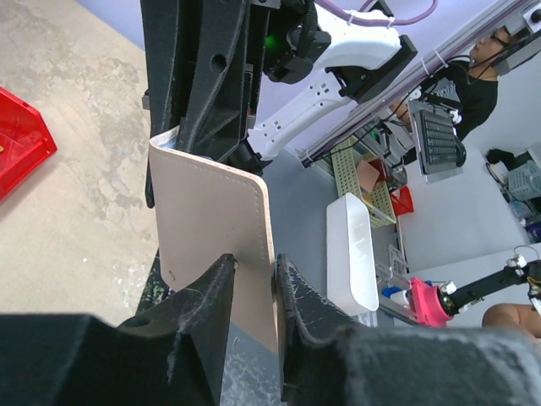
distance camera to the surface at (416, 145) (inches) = 28.8
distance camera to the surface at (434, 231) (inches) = 112.4
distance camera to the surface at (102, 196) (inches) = 21.4
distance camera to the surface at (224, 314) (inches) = 4.3
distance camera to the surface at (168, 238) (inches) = 7.6
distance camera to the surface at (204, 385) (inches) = 3.1
